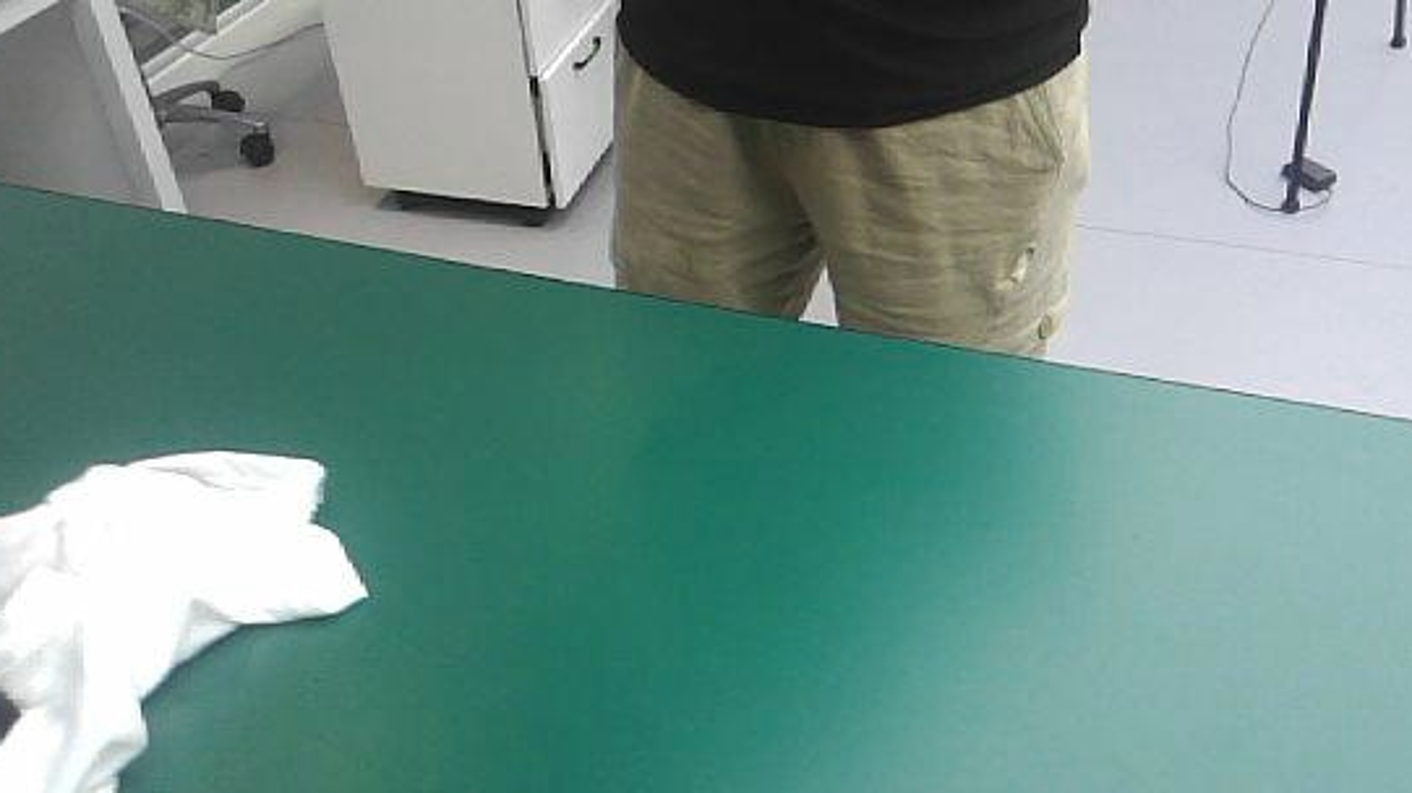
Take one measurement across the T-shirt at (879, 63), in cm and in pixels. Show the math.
Actual size ≈ 31.4 cm
Edges: (640, 63), (1068, 63)
Size in the image = 1068 - 640 = 428 px
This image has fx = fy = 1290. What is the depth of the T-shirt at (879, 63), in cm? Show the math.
Depth = focal length × actual size / size in the image = 1290 × 31.4 / 428 = 94.6 cm
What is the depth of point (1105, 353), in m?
2.051
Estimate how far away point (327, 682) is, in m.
0.591
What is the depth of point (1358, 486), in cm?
67.5
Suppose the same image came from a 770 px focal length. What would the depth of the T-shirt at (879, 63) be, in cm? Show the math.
Depth = focal length × actual size / size in the image = 770 × 31.4 / 428 = 56.5 cm
